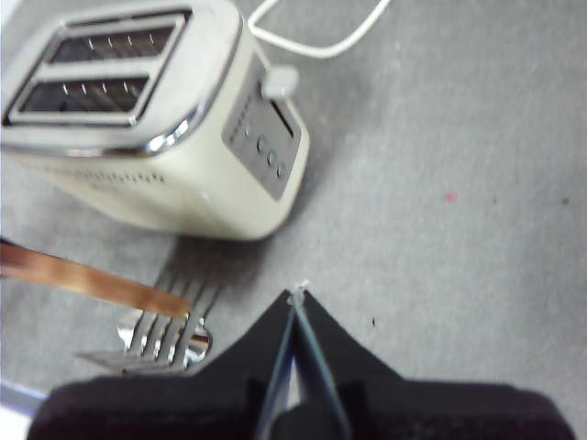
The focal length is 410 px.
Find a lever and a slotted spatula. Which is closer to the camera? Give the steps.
Lever: at (280, 82), depth: about 32.3 cm
Slotted spatula: at (160, 335), depth: about 42.5 cm
Depths: 32.3 < 42.5
Answer: lever
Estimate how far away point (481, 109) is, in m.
0.404
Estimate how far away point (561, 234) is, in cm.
33.6
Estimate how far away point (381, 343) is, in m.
0.350
